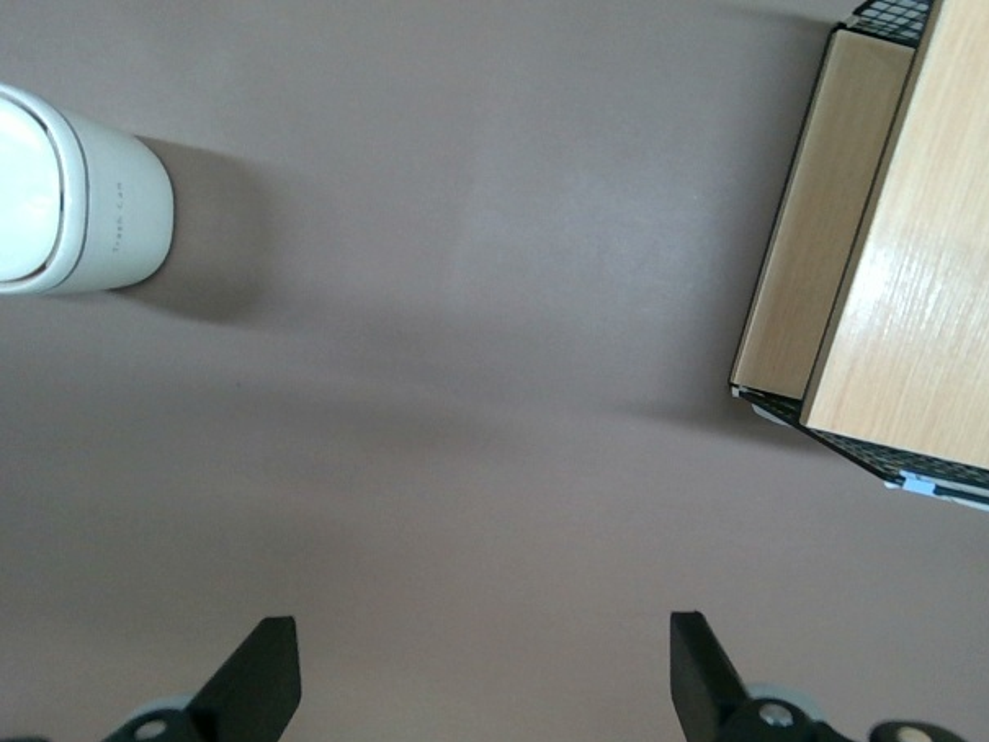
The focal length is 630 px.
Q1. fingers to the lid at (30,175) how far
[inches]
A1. ~16.7 inches

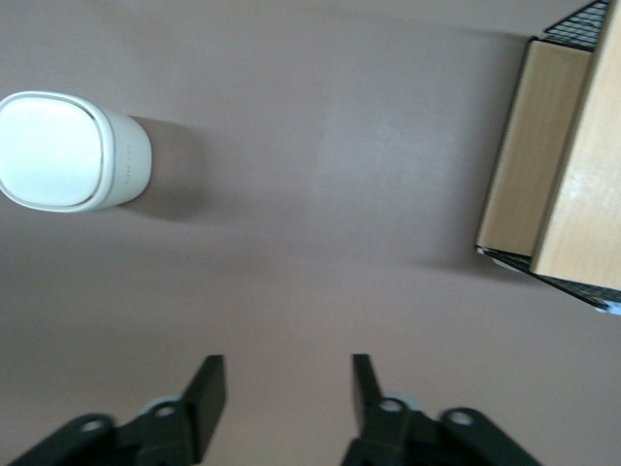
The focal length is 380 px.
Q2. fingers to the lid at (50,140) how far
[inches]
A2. ~15.7 inches

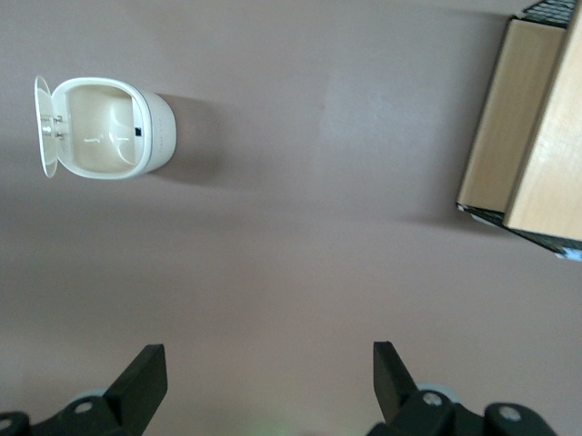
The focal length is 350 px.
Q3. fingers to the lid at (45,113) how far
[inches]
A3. ~17.2 inches

